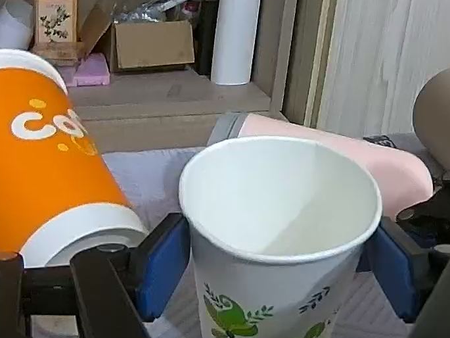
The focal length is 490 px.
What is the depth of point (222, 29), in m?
0.685
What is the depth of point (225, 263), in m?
0.127
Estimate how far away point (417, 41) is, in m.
0.662
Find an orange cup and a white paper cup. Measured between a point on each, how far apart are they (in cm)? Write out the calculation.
Orange cup: at (40, 193), depth ≈ 16.7 cm
White paper cup: at (281, 214), depth ≈ 17.4 cm
Offset across the image ≈ 9.0 cm
Depth offset = 17.4 - 16.7 = 0.7 cm
Total distance = √(offset across the image² + depth offset²) = √(9.0² + 0.7²) = 9.0 cm
